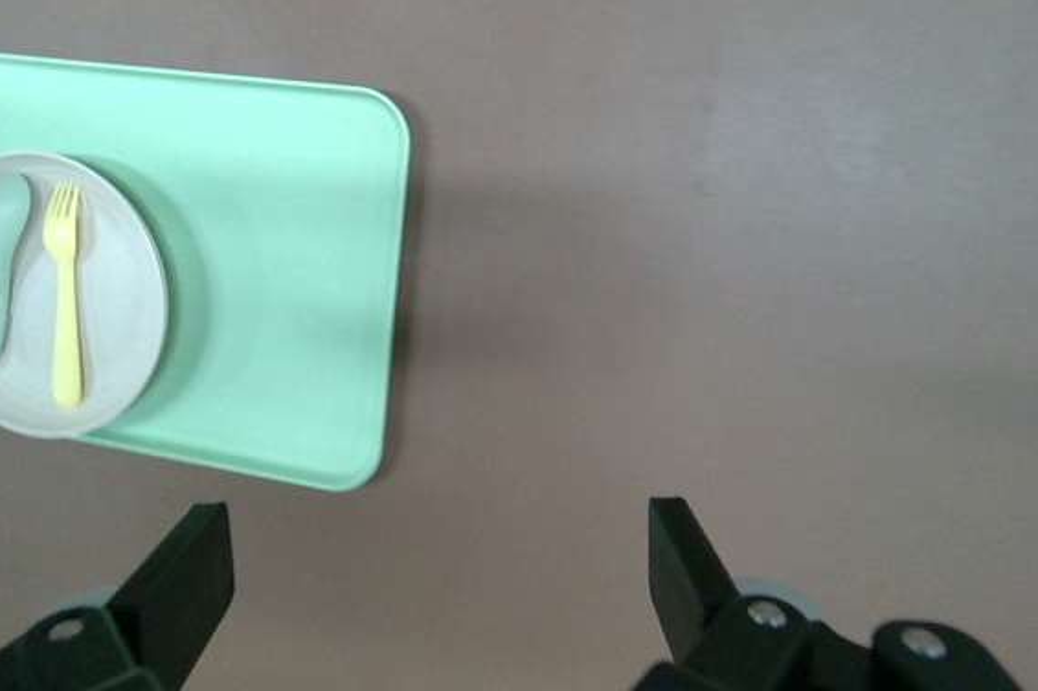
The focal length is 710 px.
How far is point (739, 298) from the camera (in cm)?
42.3
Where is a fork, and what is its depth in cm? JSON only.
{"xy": [61, 226], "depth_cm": 48.0}
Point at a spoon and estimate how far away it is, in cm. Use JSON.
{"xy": [2, 212], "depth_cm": 47.6}
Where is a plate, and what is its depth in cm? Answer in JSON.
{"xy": [122, 278], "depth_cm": 48.9}
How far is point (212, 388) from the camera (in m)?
0.49
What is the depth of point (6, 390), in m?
0.51
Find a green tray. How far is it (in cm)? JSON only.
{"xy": [265, 184], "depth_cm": 46.7}
